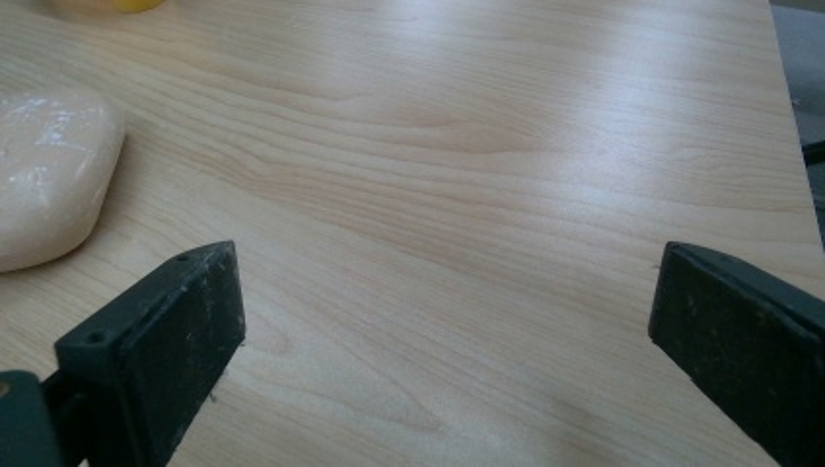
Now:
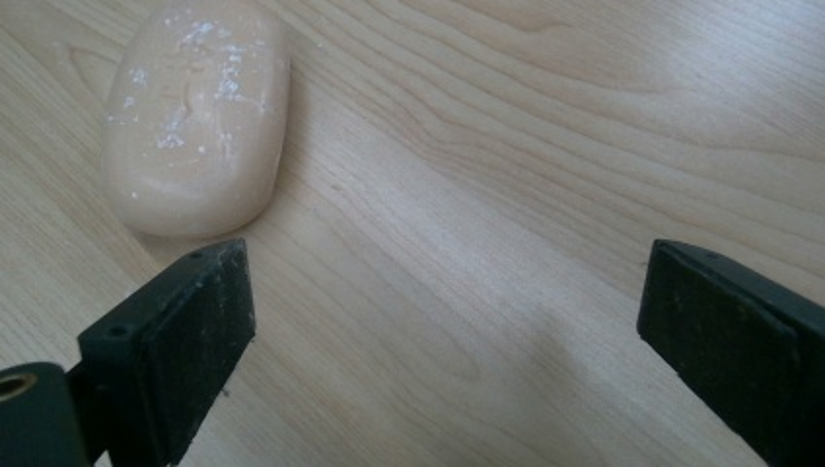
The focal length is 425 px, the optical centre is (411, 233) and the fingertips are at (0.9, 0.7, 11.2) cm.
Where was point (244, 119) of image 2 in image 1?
[63, 157]
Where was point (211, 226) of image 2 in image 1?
[17, 252]
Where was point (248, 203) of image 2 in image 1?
[59, 223]
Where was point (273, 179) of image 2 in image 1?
[94, 214]
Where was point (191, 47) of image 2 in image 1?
[22, 114]
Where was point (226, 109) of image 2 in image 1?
[46, 151]
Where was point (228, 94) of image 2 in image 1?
[50, 141]
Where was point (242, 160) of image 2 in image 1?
[55, 186]
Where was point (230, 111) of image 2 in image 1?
[50, 152]
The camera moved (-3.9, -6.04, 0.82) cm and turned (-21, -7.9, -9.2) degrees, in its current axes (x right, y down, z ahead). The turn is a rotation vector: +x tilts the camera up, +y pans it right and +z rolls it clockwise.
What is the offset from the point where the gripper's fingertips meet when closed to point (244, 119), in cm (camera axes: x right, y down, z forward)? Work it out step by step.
Same point in image 1: (63, 157)
Lens distortion: small
With the camera's turn undone = (63, 157) rotated by (21, 7.9, 9.2) degrees = (135, -63)
Parallax in y = -63 - 119 = -182 px
Pixels from centre = -63 - 233 = -296 px
Depth = (focal length · move down - pixels from centre · move ahead) / parallax = (425 · (-6.04) - (-296) · 0.82) / (-182) = (-2567 - (-242.72)) / (-182) = -2324.28 / (-182) = 12.8 cm
Right of the camera = (x - centre x) · depth / focal length = (244 - 411) · 12.8 / 425 = -5.0 cm
Down from the camera = (y - centre y) · depth / focal length = (119 - 233) · 12.8 / 425 = -3.4 cm
Offset = (right, down, depth) - fingertips = (-5.0, -3.4, 12.8) - (0.9, 0.7, 11.2) = (-5.9, -4.1, 1.6) cm
Would closing now pinch that exact spot? no
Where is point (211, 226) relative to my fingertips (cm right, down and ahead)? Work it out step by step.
Same point in image 1: (17, 252)
Lens distortion: small
With the camera's turn undone = (17, 252) rotated by (21, 7.9, 9.2) degrees = (104, 40)
Parallax in y = 40 - 226 = -186 px
Pixels from centre = 40 - 233 = -193 px
Depth = (focal length · move down - pixels from centre · move ahead) / parallax = (425 · (-6.04) - (-193) · 0.82) / (-186) = (-2567 - (-158.26)) / (-186) = -2408.74 / (-186) = 13.0 cm
Right of the camera = (x - centre x) · depth / focal length = (211 - 411) · 13.0 / 425 = -6.1 cm
Down from the camera = (y - centre y) · depth / focal length = (226 - 233) · 13.0 / 425 = -0.2 cm
Offset = (right, down, depth) - fingertips = (-6.1, -0.2, 13.0) - (0.9, 0.7, 11.2) = (-7.0, -0.9, 1.8) cm
Would closing now pinch that exact spot? no
